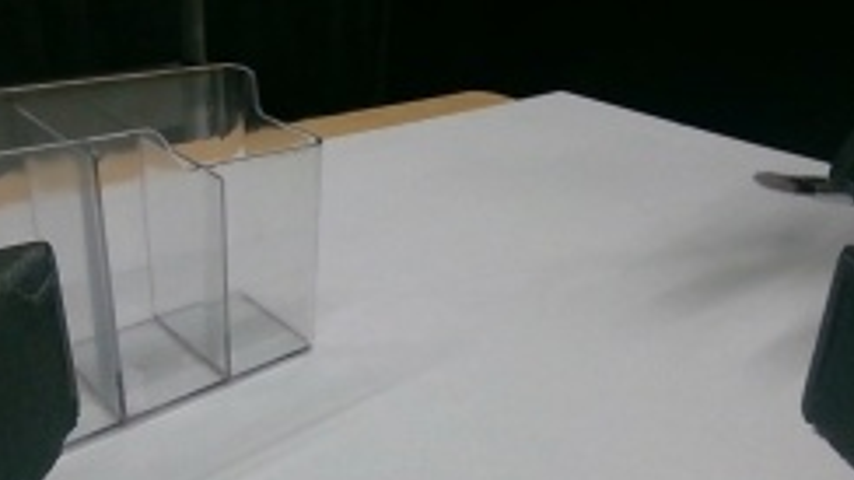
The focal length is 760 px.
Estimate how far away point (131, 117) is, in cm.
27.1
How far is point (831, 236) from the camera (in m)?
0.466
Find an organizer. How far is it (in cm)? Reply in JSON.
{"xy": [138, 169], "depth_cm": 22.0}
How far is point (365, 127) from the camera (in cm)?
65.7
